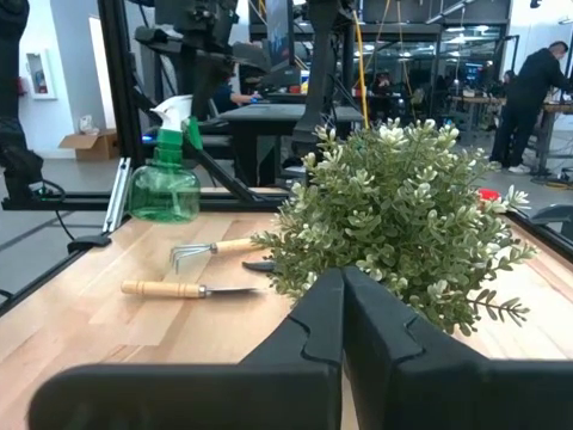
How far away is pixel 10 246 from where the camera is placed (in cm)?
282.7

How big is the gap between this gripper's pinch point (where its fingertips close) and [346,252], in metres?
0.136

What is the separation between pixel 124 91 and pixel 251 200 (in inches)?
11.88

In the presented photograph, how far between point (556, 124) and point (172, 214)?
5406 millimetres

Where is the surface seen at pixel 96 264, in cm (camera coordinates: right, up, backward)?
(-27.1, -7.1, -56.4)

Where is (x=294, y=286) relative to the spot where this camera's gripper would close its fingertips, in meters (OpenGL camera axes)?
(-0.010, -0.028, -0.150)

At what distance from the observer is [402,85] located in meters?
5.202

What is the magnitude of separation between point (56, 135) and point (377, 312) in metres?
6.559

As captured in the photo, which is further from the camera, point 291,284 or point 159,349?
point 159,349

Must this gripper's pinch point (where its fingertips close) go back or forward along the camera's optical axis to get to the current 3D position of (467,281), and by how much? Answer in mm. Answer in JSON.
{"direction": "forward", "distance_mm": 119}

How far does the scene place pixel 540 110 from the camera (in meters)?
4.163

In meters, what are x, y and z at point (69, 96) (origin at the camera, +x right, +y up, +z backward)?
(-3.018, 1.659, -5.522)

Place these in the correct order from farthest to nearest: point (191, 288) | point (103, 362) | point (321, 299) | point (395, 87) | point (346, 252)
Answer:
point (395, 87)
point (191, 288)
point (103, 362)
point (346, 252)
point (321, 299)

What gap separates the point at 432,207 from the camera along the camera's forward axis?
9.43 inches

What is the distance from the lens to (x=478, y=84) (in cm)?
497.9

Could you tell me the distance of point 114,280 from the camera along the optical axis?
519mm

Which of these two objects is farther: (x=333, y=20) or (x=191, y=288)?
(x=333, y=20)

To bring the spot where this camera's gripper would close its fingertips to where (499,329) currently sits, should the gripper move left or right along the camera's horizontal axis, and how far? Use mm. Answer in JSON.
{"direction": "right", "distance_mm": 210}

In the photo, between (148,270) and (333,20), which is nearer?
(148,270)

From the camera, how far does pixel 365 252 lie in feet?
0.783

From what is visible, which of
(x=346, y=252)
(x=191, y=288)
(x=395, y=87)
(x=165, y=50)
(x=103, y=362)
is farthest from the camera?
(x=395, y=87)

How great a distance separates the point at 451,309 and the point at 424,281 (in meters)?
0.024

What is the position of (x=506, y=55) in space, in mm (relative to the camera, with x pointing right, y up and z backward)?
(2861, 2069, -4863)

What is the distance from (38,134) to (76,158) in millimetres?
665

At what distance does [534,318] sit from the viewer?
0.413 m

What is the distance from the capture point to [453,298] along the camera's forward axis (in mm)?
231

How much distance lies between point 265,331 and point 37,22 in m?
6.341
